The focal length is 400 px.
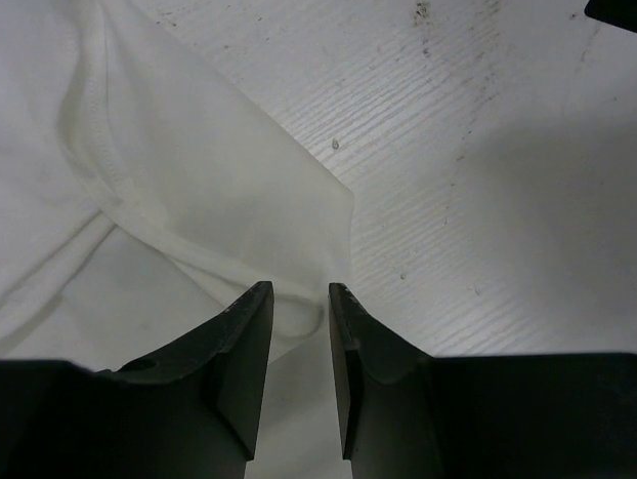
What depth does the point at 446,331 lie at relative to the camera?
17.5 centimetres

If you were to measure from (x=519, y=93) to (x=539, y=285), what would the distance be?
0.280ft

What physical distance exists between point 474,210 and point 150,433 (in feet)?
0.526

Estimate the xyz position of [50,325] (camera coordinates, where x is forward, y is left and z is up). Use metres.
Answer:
(0.167, 0.115, -0.037)

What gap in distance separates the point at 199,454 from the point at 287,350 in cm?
10.7

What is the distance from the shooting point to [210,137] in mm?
172

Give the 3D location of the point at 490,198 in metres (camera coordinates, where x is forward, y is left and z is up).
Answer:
(0.177, -0.076, 0.018)

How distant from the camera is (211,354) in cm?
8.0

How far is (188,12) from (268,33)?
36 millimetres

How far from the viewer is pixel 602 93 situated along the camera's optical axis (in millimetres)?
181

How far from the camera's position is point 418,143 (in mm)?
176

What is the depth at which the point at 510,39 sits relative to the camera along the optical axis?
0.589 ft

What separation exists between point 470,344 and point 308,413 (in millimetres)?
77

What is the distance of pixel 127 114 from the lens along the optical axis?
17.0 centimetres

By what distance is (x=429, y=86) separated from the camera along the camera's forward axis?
0.581ft

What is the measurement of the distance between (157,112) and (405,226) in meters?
0.118

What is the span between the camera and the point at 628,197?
0.180 meters

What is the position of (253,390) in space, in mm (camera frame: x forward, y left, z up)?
(107, 18, -41)
